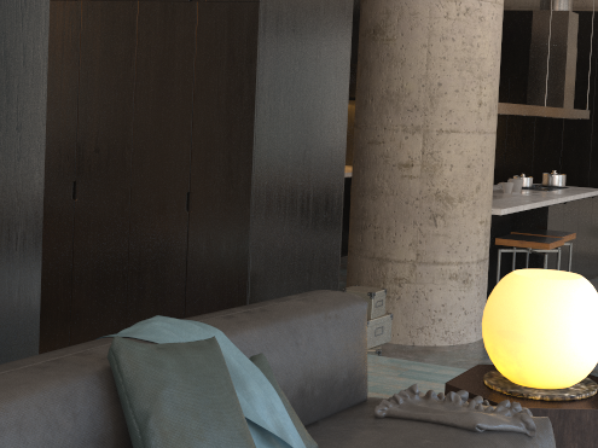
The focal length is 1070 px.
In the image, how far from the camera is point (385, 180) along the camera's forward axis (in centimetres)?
768

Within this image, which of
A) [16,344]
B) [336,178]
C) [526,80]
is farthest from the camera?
[526,80]

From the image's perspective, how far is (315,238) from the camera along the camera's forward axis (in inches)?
234

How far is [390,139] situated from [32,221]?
406 cm

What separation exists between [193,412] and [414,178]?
18.2 ft

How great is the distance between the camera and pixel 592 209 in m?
10.9

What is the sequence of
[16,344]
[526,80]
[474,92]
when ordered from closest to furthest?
[16,344] → [474,92] → [526,80]

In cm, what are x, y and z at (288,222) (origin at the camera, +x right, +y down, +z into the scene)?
(-5, -1, 566)

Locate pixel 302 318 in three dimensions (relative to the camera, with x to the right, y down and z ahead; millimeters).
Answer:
(12, 251, 2889)

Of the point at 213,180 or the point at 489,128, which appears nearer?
the point at 213,180

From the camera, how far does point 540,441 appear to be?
298 centimetres

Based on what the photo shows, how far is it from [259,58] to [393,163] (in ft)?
8.41

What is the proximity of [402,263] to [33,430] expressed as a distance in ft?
18.9

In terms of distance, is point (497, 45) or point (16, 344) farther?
point (497, 45)

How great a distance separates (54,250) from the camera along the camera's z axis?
596 centimetres

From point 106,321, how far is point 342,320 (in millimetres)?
3019

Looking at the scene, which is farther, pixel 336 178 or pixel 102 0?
pixel 336 178

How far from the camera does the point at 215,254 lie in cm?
545

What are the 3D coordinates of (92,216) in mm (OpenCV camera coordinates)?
(-1086, -42, 5817)

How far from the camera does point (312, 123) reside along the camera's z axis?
5.79m

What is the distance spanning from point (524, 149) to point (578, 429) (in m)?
9.94

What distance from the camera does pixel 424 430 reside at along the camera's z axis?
2.82 meters

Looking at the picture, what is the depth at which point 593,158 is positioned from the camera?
42.1ft
